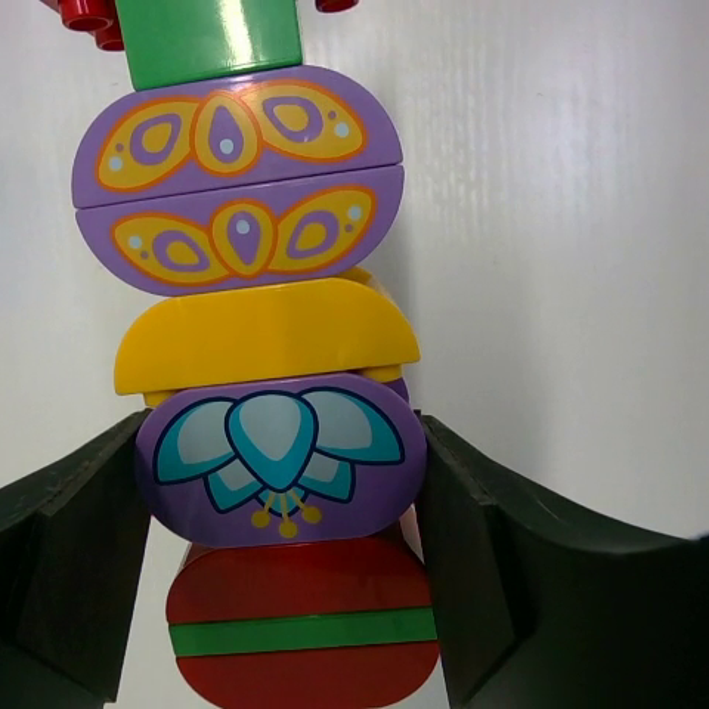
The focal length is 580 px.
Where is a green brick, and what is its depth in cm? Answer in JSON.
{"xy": [177, 40], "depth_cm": 10.4}
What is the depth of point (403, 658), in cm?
12.2
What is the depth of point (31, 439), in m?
0.23
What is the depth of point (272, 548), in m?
0.12
